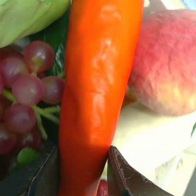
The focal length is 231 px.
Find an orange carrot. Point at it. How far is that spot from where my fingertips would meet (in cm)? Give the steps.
Where the fingertips would meet: pixel (83, 150), depth: about 14.8 cm
Orange carrot: pixel (95, 79), depth: about 11.3 cm
Ahead = object depth - fingertip depth = 11.3 - 14.8 = -3.5 cm
Right of the fingertips: about 0.8 cm
Down from the fingertips: about -4.0 cm
Distance = sqrt(ahead^2 + right^2 + down^2) = sqrt((-3.5)^2 + 0.8^2 + (-4.0)^2) = 5.4 cm
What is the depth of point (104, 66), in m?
0.110
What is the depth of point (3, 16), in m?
0.113
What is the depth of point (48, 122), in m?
0.149
